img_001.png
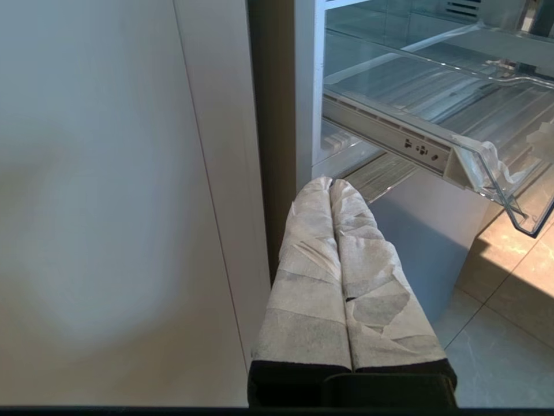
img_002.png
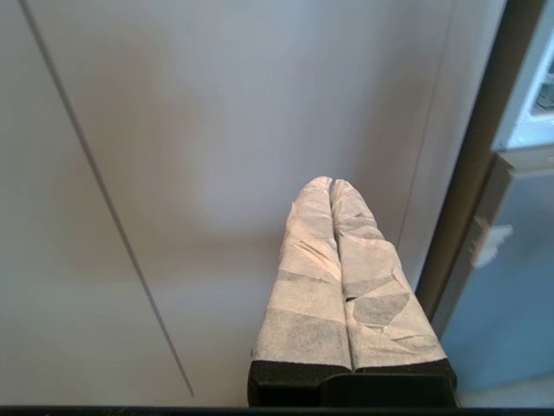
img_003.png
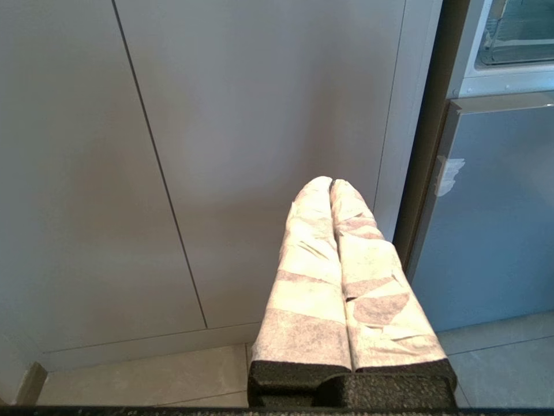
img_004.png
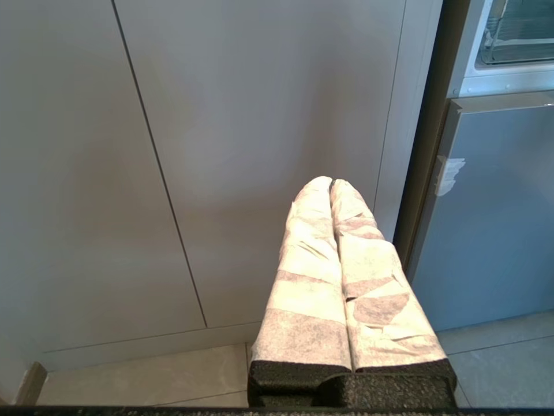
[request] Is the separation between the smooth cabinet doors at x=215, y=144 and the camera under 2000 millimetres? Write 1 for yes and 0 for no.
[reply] 1
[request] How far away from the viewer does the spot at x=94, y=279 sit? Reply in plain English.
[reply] It's roughly 891 millimetres from the lens.
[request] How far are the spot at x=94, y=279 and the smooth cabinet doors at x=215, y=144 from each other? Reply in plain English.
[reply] About 454 millimetres, straight-line.
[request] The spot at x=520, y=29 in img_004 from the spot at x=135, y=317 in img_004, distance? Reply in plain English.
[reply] 1085 millimetres or so.
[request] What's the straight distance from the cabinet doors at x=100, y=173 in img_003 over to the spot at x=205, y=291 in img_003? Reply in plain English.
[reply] Roughly 415 millimetres in a straight line.
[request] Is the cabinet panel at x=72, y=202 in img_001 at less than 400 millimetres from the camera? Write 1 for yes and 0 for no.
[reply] 1
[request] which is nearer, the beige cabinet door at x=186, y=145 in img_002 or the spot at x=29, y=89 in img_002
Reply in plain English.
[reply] I'd say the spot at x=29, y=89 in img_002.
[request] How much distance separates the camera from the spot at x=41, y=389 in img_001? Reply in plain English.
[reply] Estimated at 375 millimetres.
